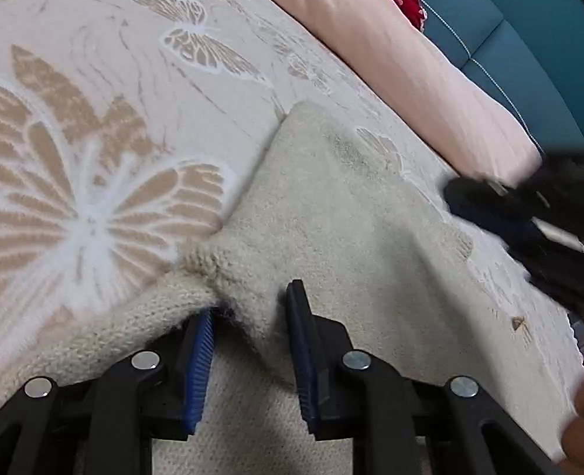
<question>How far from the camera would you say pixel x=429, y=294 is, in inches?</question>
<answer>9.0 in.</answer>
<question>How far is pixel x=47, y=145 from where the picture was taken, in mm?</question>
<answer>97 mm.</answer>
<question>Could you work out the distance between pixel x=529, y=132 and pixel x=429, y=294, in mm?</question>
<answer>1723 mm.</answer>
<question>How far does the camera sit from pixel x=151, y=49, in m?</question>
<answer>0.176 m.</answer>
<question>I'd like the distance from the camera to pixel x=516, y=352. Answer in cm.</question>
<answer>30.1 cm.</answer>
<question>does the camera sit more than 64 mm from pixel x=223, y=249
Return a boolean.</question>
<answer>True</answer>
